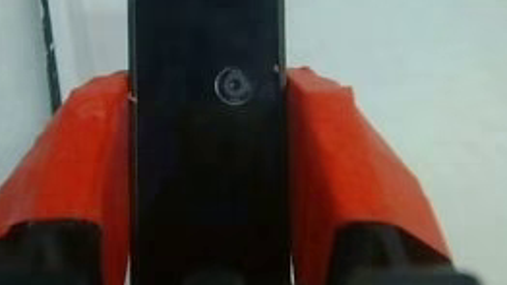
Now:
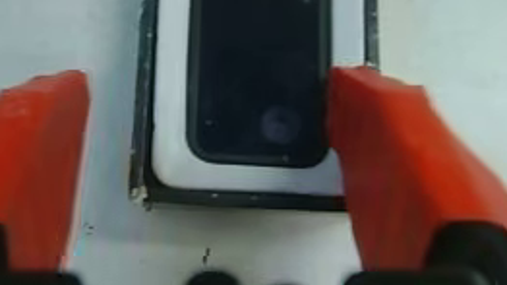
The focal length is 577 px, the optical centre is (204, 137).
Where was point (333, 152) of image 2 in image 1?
moved
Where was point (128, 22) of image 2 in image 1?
[45, 84]
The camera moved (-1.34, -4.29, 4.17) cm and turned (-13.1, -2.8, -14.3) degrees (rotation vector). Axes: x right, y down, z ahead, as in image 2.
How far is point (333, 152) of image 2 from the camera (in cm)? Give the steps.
Match in image 1: it moved, so can't triangulate
Depth by eye ≈ 11.2 cm
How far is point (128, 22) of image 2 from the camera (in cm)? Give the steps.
Match in image 1: (45, 84)
Lens distortion: small
Without the rotation = (45, 84) rotated by (13.1, 2.8, 14.3) degrees = (102, -88)
Parallax in y = -88 − 22 = -110 px
Pixels from centre = -88 − 137 = -225 px
Depth = (focal length × move down − pixels from centre × move ahead) / parallax = (577 × (-4.29) − (-225) × 4.17) / (-110) = (-2475.33 − (-938.25)) / (-110) = -1537.08 / (-110) = 14.0 cm
